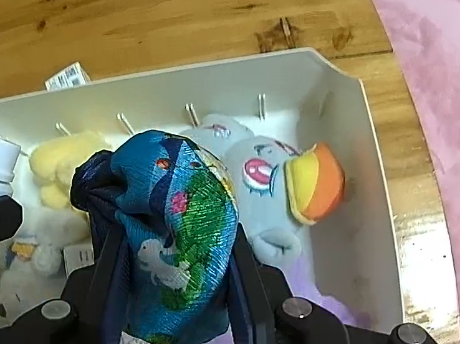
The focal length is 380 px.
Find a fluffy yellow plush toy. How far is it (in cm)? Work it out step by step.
Pixel: (54, 162)
Edges: (40, 195), (82, 132)
Size in pixels = √((82 − 40)² + (195 − 132)²) = 76 px
Physical size ≈ 6.3 cm
Distance = focal length × physical size / size in pixels = 380 × 6.3 / 76 = 31.5 cm
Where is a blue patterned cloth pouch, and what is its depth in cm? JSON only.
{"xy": [162, 190], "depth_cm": 10.6}
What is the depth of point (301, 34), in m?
0.352
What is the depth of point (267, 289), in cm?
8.7
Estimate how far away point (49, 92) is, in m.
0.283
